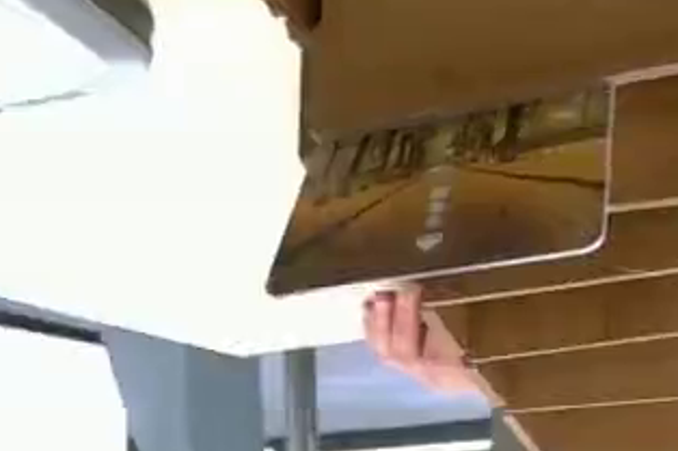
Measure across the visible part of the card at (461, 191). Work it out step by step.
Physical span ≈ 5.2 cm
Edge pixels: (292, 219), (607, 167)
Span in pixels = √((607 - 292)² + (219 - 167)²) = 319 px
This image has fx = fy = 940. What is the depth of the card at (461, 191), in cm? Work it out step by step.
Distance from the camera = focal length × physical span / span in pixels = 940 × 5.2 / 319 = 15.3 cm
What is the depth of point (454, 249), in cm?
13.6
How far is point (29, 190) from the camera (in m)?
0.39
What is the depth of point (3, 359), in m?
3.53
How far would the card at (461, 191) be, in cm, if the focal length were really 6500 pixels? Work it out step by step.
Distance from the camera = focal length × physical span / span in pixels = 6500 × 5.2 / 319 = 106.0 cm
